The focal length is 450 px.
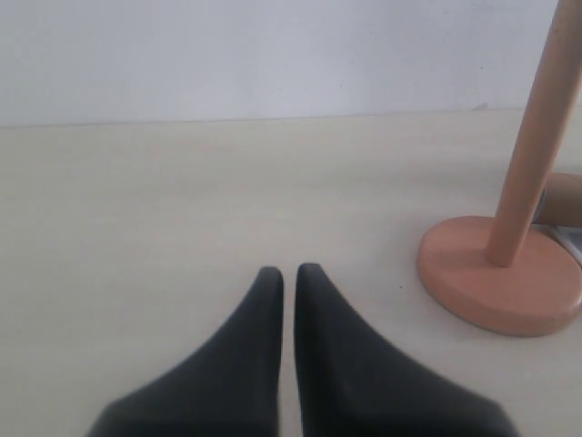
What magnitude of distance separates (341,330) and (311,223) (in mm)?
358

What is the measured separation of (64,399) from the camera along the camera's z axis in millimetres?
283

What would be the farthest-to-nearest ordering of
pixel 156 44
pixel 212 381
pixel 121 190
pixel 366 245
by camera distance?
pixel 156 44
pixel 121 190
pixel 366 245
pixel 212 381

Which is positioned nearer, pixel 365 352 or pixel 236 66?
pixel 365 352

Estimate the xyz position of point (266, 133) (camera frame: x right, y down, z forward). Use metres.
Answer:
(-0.031, -0.090, 0.620)

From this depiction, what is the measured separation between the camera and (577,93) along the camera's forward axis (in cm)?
27.9

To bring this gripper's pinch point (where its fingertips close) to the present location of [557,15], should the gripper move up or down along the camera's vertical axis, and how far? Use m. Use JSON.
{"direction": "up", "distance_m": 0.138}

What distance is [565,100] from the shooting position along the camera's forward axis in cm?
27.9

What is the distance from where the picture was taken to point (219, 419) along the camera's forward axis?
0.051 m

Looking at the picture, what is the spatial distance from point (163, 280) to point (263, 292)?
0.295 m

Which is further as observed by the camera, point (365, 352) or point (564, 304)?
point (564, 304)

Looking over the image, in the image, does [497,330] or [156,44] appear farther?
[156,44]

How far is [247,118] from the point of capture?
0.662m

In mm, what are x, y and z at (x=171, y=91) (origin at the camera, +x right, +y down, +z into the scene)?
(-165, -149, 628)

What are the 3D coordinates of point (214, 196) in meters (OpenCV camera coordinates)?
(-0.081, -0.002, 0.481)

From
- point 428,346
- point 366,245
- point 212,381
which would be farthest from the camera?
point 366,245

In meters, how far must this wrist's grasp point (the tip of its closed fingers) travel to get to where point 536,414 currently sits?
0.236

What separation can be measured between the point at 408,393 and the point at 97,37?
0.626 metres

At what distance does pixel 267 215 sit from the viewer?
0.452 metres

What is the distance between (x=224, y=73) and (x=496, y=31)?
0.383 m

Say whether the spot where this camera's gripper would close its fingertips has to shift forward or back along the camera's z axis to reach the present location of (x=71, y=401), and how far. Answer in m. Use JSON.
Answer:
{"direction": "forward", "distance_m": 0.161}

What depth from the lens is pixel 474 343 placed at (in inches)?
12.54

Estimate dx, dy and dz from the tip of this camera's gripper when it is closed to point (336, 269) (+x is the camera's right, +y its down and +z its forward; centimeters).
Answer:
(3.8, 2.9, 26.3)

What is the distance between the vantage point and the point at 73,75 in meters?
0.603

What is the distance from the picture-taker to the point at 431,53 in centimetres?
63.6

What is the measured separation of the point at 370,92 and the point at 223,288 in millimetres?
411
